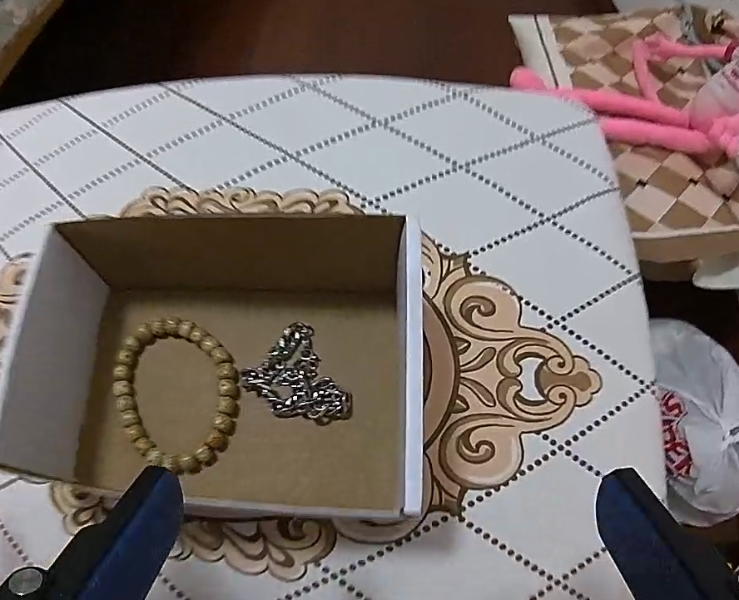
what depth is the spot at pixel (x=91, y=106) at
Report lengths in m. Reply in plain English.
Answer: 0.35 metres, roughly.
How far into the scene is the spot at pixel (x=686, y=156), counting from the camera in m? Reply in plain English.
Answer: It's about 0.61 metres away.
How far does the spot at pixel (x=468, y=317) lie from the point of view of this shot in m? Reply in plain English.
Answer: About 0.27 metres.
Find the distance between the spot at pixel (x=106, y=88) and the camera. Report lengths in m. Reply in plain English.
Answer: It's 1.00 metres away.
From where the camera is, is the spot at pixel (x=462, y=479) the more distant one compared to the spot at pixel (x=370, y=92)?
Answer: no
